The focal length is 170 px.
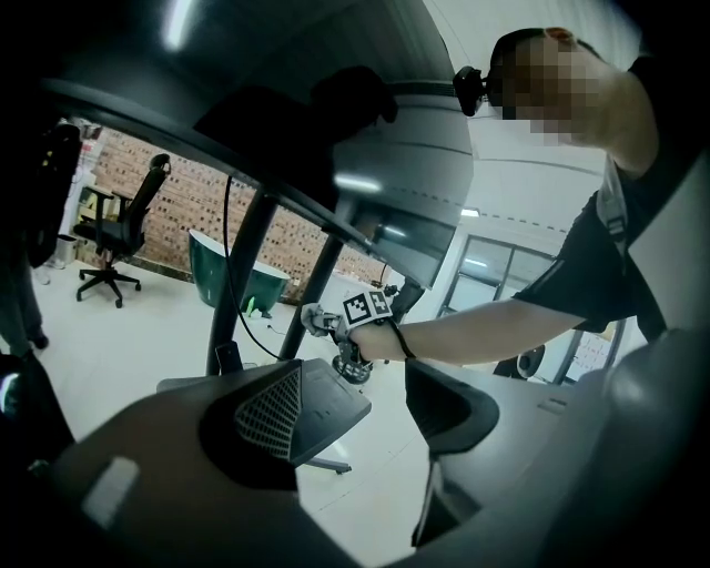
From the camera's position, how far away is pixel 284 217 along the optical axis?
2.14 m

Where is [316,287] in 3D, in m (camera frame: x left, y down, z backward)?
(0.104, 0.015, -0.433)

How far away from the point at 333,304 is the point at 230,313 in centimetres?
237.3

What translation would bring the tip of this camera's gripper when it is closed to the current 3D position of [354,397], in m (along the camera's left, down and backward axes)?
(0.013, 0.278, -0.313)

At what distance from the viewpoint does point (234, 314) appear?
0.922ft

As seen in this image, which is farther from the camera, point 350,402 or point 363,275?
point 363,275

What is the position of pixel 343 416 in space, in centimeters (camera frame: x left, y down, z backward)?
(3.1, 32.6, -34.1)

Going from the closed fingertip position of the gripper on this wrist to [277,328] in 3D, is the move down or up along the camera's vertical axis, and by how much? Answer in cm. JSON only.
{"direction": "down", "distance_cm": 46.9}

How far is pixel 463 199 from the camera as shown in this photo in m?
0.68

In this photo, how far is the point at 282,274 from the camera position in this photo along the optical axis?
6.763ft

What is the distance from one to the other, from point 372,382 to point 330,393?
134.6 centimetres

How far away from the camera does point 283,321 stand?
6.429ft

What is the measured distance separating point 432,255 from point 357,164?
0.48m

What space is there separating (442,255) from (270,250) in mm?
2165

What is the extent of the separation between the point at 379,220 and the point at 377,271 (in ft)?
11.25

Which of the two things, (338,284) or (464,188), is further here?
(338,284)

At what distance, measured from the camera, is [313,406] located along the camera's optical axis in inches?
13.43

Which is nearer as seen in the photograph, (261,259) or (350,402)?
(350,402)

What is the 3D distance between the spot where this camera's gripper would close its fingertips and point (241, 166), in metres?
0.19

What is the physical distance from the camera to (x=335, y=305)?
264.7cm

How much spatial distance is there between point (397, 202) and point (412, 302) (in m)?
1.73

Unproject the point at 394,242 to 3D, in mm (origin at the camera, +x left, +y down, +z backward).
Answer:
(-83, -87, -355)

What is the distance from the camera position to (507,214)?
2241mm

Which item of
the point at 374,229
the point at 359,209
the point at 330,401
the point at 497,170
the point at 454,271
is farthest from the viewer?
the point at 454,271

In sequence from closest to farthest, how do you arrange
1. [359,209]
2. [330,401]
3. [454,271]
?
[359,209] < [330,401] < [454,271]

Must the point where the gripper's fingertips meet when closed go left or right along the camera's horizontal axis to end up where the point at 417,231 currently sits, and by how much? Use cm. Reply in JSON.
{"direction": "right", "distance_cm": 15.6}

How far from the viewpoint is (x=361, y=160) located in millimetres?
206
